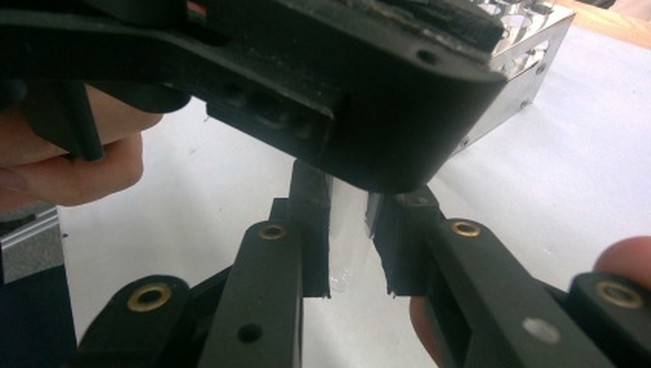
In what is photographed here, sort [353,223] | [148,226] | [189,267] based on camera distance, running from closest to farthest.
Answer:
1. [353,223]
2. [189,267]
3. [148,226]

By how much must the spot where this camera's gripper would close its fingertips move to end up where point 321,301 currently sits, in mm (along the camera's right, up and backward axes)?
(-11, -59, -72)

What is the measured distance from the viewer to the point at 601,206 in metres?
0.207

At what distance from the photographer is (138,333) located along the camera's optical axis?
5.3 centimetres

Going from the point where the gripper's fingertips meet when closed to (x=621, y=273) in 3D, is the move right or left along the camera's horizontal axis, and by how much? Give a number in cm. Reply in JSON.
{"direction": "right", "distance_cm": 5.1}

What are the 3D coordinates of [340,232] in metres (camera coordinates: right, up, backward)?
(0.004, -0.014, -0.098)

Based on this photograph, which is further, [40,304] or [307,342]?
[40,304]

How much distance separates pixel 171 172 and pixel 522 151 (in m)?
0.264

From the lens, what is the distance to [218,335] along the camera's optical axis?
1.94 inches

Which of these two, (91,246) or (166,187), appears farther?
(166,187)

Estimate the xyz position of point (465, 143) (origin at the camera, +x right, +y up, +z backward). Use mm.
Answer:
(103, 29, -243)

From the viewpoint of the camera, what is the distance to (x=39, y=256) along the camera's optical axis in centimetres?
101.1

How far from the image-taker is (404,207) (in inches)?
3.17

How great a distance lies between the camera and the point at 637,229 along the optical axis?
195 millimetres

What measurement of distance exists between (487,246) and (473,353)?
2.3cm

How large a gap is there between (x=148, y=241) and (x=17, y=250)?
46.34 inches

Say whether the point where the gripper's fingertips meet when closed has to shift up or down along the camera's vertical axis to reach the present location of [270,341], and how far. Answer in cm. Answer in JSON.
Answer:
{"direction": "down", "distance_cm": 1.6}

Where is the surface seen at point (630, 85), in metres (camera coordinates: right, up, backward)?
(0.255, 0.082, -0.277)

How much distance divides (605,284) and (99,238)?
0.262m

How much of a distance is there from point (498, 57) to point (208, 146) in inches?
8.54

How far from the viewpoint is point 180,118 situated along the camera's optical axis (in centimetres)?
29.9

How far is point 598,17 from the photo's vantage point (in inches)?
15.25

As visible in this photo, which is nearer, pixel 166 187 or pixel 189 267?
pixel 189 267

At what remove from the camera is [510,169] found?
0.761ft

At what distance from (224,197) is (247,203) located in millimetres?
19

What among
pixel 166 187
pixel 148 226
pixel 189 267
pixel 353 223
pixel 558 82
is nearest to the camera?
pixel 353 223

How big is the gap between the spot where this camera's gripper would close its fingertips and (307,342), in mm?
98
